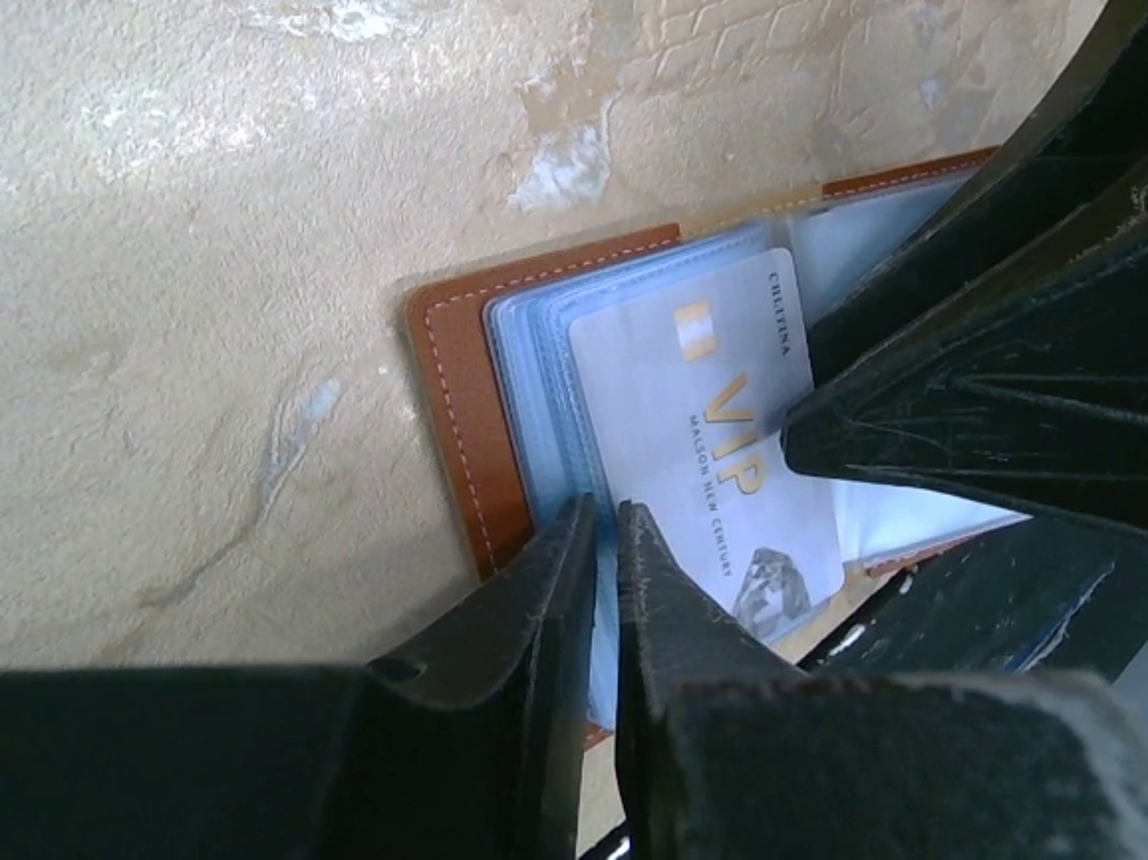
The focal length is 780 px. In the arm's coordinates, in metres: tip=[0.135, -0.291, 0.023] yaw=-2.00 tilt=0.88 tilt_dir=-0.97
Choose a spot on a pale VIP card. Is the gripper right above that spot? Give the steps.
Pale VIP card: pixel (698, 364)
Where the gripper would land: (600, 515)
Offset right in the image ≈ 0.022 m
Offset up in the image ≈ 0.029 m
Image right, in the arm's axes = (cos(yaw), sin(yaw)) = (cos(-2.00), sin(-2.00)) = (-0.416, -0.909)
Image up, in the arm's axes = (-sin(yaw), cos(yaw)) = (0.909, -0.416)
Move = offset right * image right + offset up * image up = 0.022 * (-0.416, -0.909) + 0.029 * (0.909, -0.416) = (0.017, -0.032) m
Target = tip + move = (0.135, -0.291) + (0.017, -0.032) = (0.152, -0.323) m
Length of the move = sqrt(0.017^2 + (-0.032)^2) = 0.036 m
Lined up (within 0.02 m)? 0.036 >= 0.02, so no
